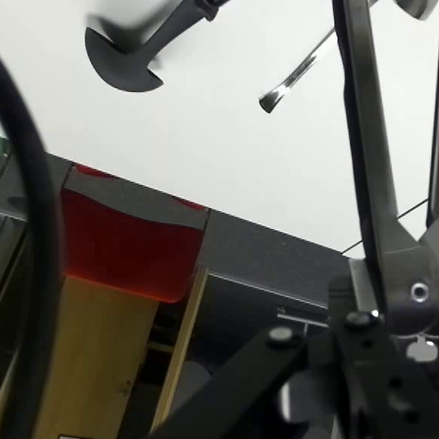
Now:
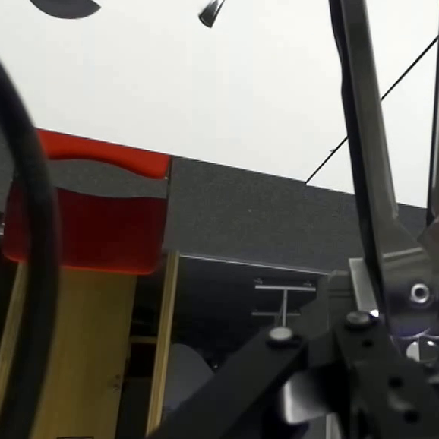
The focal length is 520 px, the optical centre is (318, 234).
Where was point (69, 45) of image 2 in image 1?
[129, 106]
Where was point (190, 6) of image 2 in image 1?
[251, 92]
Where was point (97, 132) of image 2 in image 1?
[144, 180]
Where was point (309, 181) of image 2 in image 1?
[344, 252]
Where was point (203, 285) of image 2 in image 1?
[226, 304]
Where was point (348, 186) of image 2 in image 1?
hidden
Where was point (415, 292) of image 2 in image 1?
moved
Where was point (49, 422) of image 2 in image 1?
[55, 417]
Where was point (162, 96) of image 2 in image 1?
[211, 160]
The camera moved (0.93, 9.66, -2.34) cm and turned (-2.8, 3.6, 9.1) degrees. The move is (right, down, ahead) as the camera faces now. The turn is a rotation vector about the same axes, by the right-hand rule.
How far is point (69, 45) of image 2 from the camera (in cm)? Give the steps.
Same point in image 1: (129, 106)
Lens distortion: small
With the camera's turn undone = (129, 106) rotated by (2.8, -3.6, -9.1) degrees = (68, 111)
Disparity in y = 111 - 45 = 66 px
Pixels from centre = 111 - 234 = -123 px
Depth = (focal length · move down - pixels from centre · move ahead) / disparity = (520 · 9.66 - (-123) · (-2.34)) / 66 = (5023.2 - 287.82) / 66 = 4735.38 / 66 = 71.7 cm
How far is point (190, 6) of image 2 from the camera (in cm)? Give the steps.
Same point in image 1: (251, 92)
Lens distortion: small
With the camera's turn undone = (251, 92) rotated by (2.8, -3.6, -9.1) degrees = (192, 78)
Disparity in y = 78 - 6 = 72 px
Pixels from centre = 78 - 234 = -156 px
Depth = (focal length · move down - pixels from centre · move ahead) / disparity = (520 · 9.66 - (-156) · (-2.34)) / 72 = (5023.2 - 365.04) / 72 = 4658.16 / 72 = 64.7 cm
